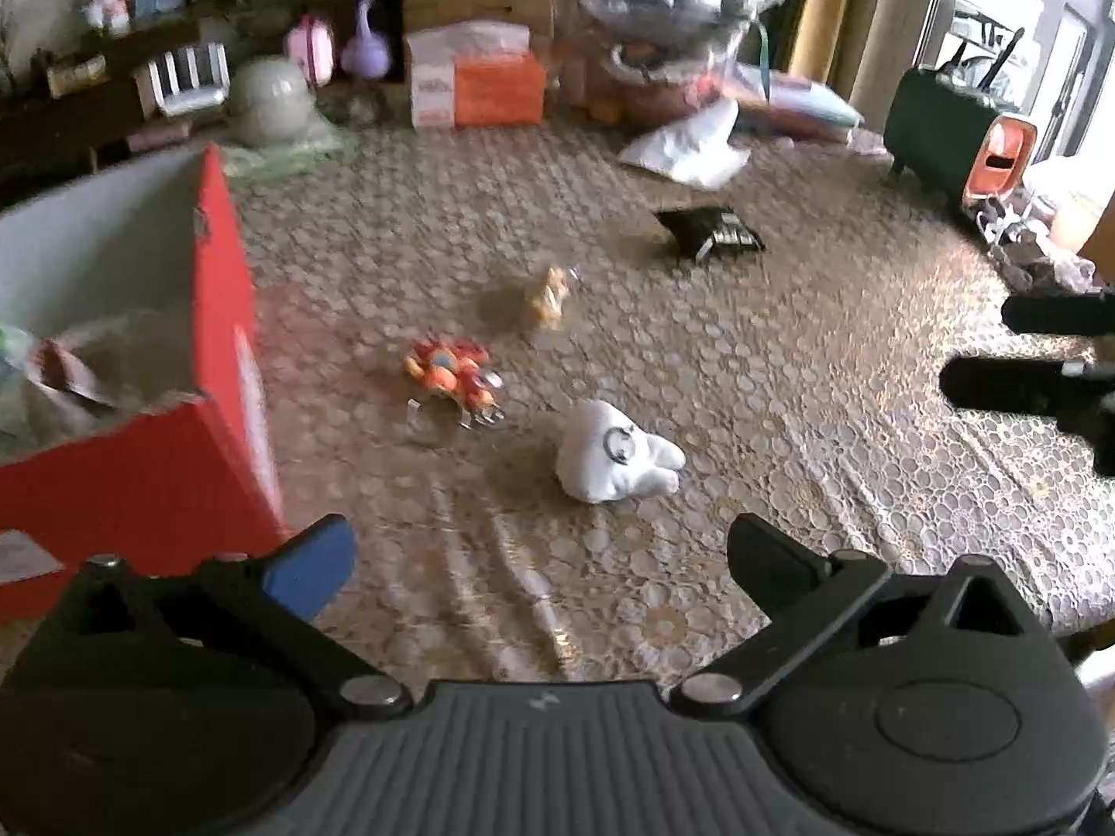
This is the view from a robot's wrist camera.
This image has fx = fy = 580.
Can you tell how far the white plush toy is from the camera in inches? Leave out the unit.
9.8
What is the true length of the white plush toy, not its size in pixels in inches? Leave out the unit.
2.2
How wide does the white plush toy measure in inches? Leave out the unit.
1.4
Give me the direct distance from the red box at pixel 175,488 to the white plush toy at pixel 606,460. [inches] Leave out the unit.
6.8
